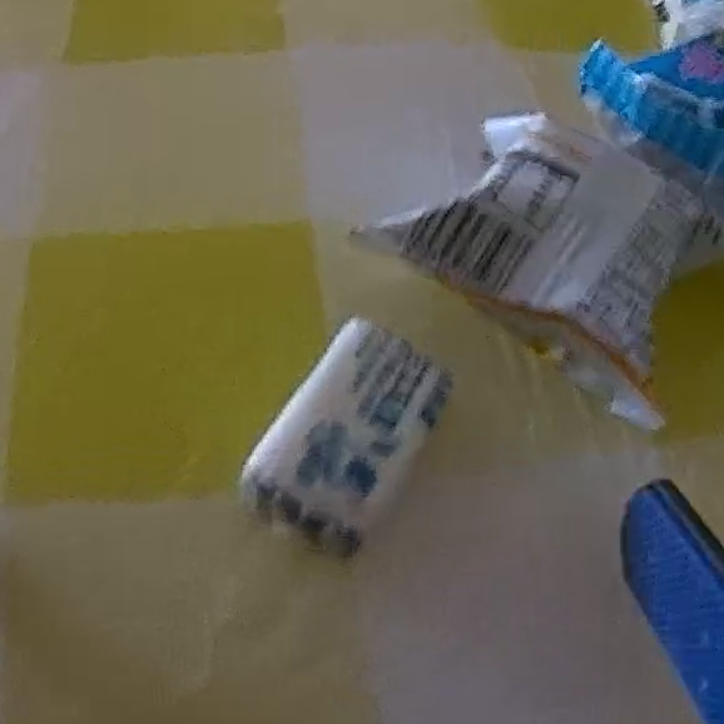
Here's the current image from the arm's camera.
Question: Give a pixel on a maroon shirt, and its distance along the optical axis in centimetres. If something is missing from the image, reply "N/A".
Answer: N/A

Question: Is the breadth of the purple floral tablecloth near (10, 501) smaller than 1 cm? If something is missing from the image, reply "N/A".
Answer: N/A

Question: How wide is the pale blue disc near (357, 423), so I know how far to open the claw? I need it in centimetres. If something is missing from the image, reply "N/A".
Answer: N/A

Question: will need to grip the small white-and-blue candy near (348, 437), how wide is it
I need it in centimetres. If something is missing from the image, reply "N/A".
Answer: 2.1

